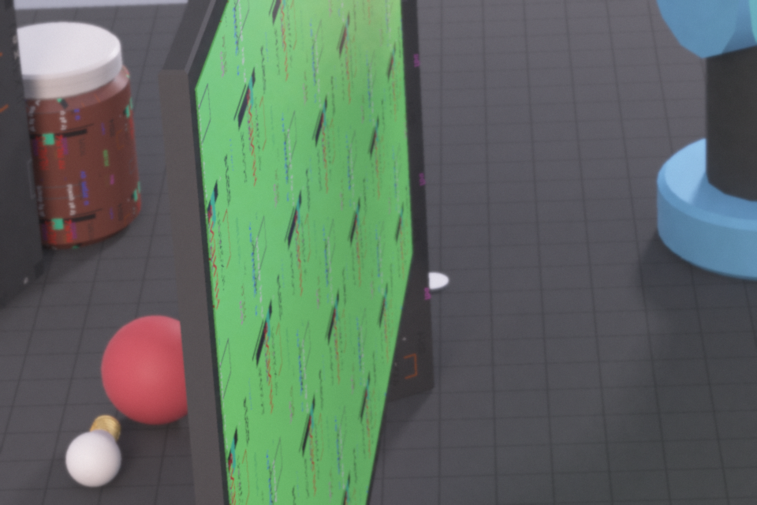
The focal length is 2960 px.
**Question:** Which sits in front relative to the camera, the bulb located at 95,454 or the jar located at 79,133? Tell me briefly.
**Answer:** That would be the bulb.

**Question:** Find the distance between the ball located at 147,371 and the camera. (Unit: feet) Tell me briefly.
**Answer:** Around 4.7 ft.

**Question:** Determine whether pixel 258,131 or pixel 379,13 is closer to the camera. Tell me briefly.
**Answer:** Closer: pixel 258,131

**Question:** Distance, pixel 60,34 to the ball located at 147,371? (Unit: feet) Tell me briefly.
**Answer:** Close to 0.9 ft.

**Question:** which one is more distant pixel 356,357 or pixel 60,102
Tell me briefly.
**Answer:** I'd go with pixel 60,102.

